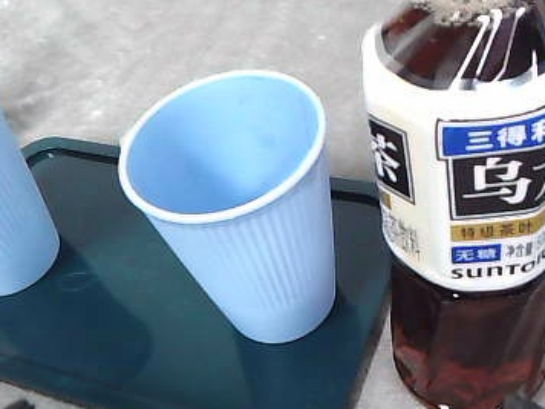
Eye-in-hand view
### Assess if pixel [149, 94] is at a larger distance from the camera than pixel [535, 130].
yes

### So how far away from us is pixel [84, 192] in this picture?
Around 42.8cm.

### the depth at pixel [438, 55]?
Pixel [438, 55] sits about 17.0cm away.

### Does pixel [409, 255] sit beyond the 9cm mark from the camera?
yes

